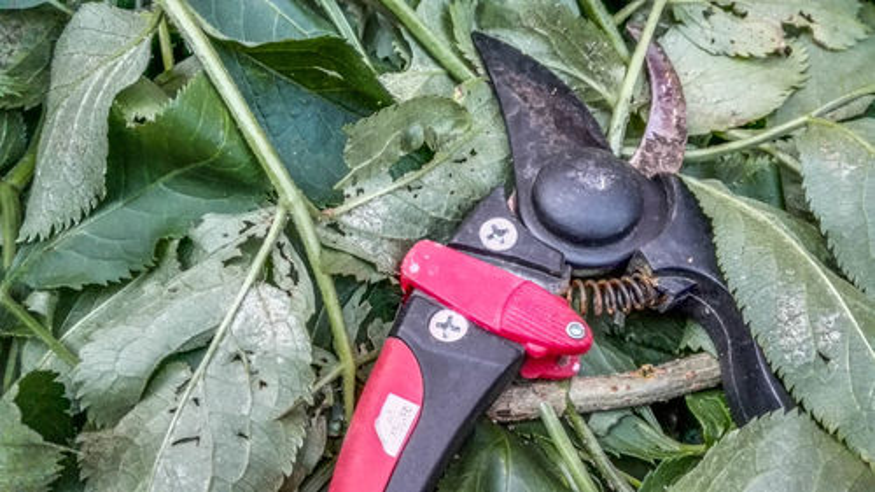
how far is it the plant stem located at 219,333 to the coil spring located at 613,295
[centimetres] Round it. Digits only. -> 11
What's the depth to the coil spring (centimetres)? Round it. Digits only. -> 47
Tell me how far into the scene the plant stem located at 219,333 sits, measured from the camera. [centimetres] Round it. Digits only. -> 46
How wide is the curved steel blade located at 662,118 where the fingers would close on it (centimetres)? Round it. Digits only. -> 1
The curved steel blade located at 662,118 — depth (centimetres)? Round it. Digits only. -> 50
